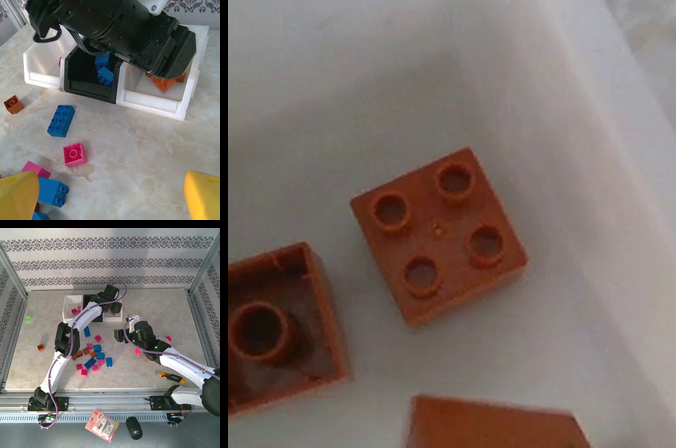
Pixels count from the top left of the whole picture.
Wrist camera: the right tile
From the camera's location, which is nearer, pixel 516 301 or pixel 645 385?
pixel 645 385

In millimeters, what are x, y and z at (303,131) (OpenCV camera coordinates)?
(-38, -24, 192)

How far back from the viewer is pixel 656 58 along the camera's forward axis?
0.666 ft

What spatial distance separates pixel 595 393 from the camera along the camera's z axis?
179 mm

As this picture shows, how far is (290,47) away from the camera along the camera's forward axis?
16.5 cm

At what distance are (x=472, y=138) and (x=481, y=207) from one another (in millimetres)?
33

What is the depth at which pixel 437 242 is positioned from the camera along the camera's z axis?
0.542 feet

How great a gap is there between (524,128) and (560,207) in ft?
0.065

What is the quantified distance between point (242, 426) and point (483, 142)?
0.093 m

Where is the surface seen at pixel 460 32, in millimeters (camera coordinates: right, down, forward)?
(2, -47, 180)

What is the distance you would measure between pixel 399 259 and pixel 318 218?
0.035m

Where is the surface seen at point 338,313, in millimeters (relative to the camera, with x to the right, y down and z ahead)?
(-28, 22, 184)

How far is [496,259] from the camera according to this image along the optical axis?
16.1 cm

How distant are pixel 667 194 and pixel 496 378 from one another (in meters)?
0.082

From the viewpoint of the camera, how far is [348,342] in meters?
0.182

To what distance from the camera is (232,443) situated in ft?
0.580

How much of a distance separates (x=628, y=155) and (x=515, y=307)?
7.6 cm

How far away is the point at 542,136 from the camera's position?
0.156 meters

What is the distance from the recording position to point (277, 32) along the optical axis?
0.521ft

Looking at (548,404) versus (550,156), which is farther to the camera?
(548,404)
